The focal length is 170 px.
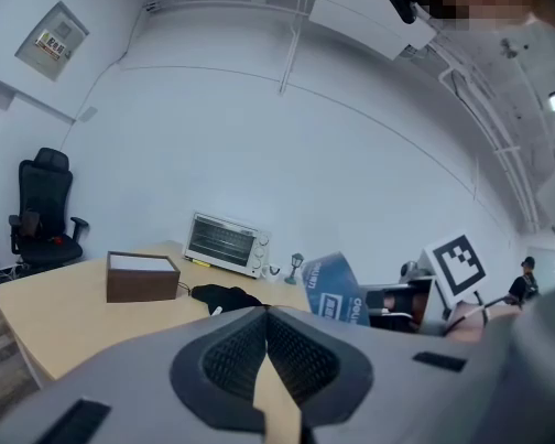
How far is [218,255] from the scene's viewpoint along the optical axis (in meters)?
0.798

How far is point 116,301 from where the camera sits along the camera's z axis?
29.0cm

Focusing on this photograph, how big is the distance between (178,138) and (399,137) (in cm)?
180.4

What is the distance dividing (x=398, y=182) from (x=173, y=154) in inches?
68.95

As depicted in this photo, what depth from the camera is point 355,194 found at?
1163 millimetres

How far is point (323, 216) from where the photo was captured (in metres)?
1.134

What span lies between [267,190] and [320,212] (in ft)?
1.305

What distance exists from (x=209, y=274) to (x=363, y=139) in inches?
55.87

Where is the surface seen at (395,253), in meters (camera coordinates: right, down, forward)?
(0.981, 0.261, 1.222)

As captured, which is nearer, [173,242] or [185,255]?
[185,255]

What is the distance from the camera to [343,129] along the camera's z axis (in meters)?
1.146

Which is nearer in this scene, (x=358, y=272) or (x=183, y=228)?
(x=183, y=228)

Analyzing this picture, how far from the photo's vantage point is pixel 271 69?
107.1 cm

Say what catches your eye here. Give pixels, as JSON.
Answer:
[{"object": "tape", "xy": [333, 289]}]

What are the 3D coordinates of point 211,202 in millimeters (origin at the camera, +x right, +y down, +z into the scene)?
(-431, -132, 1039)

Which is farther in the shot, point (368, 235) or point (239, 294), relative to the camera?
point (368, 235)

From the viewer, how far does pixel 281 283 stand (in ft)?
2.994

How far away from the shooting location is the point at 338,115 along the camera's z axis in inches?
44.95
